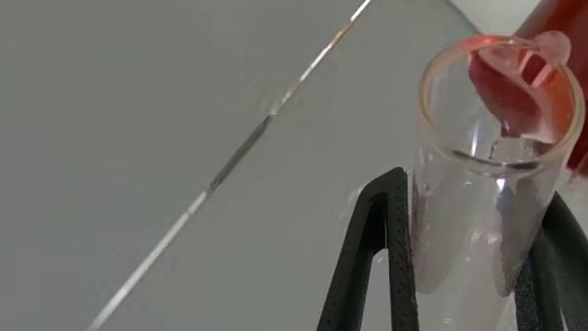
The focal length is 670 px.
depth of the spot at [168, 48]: 43.8 cm
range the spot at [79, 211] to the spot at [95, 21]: 11.6 cm
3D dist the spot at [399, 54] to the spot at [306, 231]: 13.8 cm
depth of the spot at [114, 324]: 44.4 cm
